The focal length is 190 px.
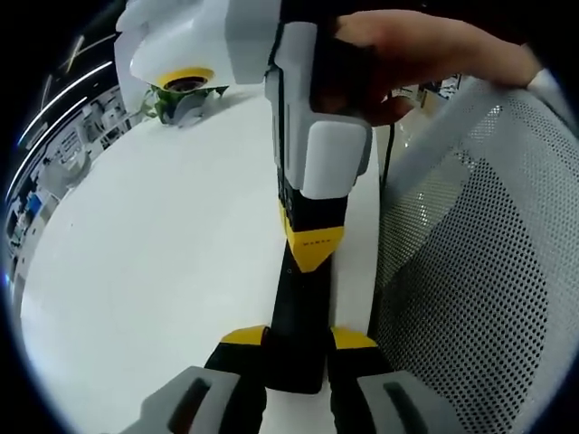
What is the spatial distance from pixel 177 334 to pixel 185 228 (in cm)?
11.1

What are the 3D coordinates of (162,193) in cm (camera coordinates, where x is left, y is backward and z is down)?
(19.6, -21.7, -5.5)

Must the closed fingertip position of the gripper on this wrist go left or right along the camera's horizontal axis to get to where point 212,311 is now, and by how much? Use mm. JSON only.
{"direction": "left", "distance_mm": 65}

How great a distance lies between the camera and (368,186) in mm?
209

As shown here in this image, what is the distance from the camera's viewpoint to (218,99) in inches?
20.60

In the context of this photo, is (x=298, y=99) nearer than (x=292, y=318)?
Yes

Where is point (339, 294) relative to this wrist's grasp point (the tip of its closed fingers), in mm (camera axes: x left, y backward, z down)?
(-32, -10, -4)

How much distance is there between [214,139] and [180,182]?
133 millimetres

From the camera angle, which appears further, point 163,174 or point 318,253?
point 163,174

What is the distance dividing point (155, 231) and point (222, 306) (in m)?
0.132

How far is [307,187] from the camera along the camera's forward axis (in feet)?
0.230

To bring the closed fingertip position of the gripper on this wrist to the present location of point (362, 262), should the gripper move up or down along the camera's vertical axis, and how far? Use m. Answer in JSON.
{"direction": "up", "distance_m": 0.026}

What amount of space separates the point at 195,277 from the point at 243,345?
92 millimetres

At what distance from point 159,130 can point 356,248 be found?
2.145ft

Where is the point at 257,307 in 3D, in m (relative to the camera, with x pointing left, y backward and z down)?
(0.031, -0.131, 0.056)

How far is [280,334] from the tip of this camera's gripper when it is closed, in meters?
0.028

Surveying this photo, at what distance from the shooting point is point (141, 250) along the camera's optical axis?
0.525ft

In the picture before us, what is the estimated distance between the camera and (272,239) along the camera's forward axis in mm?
169

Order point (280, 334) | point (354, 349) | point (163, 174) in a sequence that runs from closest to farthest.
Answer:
1. point (354, 349)
2. point (280, 334)
3. point (163, 174)

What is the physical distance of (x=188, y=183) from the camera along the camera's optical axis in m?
0.226

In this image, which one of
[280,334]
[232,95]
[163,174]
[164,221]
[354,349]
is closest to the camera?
[354,349]

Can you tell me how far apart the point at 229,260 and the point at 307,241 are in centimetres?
8.9

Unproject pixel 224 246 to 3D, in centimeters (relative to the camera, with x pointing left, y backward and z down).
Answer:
(6.8, -16.5, 1.3)

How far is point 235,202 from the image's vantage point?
0.200 m

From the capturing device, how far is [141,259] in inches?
6.03

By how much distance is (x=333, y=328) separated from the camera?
9.8 cm
